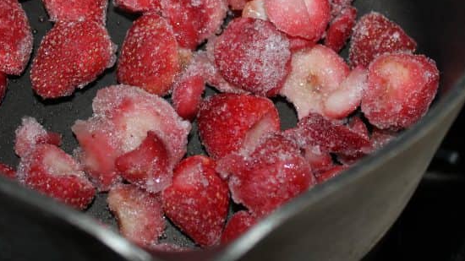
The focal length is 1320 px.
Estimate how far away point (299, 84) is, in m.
0.478
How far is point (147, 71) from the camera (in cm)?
47.3
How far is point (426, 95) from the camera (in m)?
0.462
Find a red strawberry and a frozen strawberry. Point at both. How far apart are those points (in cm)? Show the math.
Red strawberry: pixel (197, 200), depth ≈ 44.1 cm
Frozen strawberry: pixel (126, 129), depth ≈ 45.7 cm
Gap in the image plane ≈ 3.3 cm
Depth gap = 45.7 - 44.1 = 1.6 cm
Total distance = sqrt(gap in the image plane^2 + depth gap^2) = sqrt(3.3^2 + 1.6^2) = 3.7 cm
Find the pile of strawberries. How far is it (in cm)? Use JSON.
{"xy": [185, 48], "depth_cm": 48.9}
